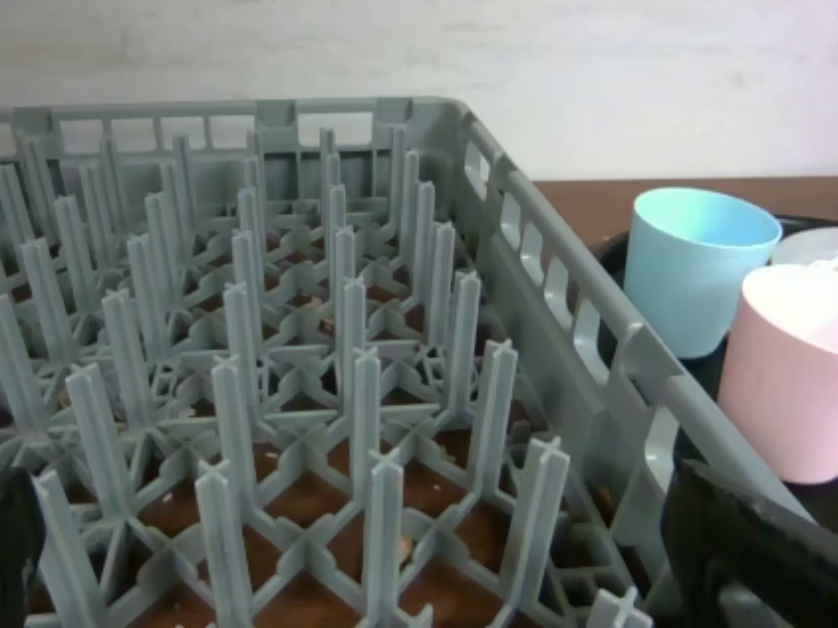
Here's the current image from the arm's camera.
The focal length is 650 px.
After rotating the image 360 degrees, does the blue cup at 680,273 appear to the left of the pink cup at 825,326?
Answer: Yes.
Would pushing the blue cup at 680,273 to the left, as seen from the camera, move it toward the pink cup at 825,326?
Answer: No.
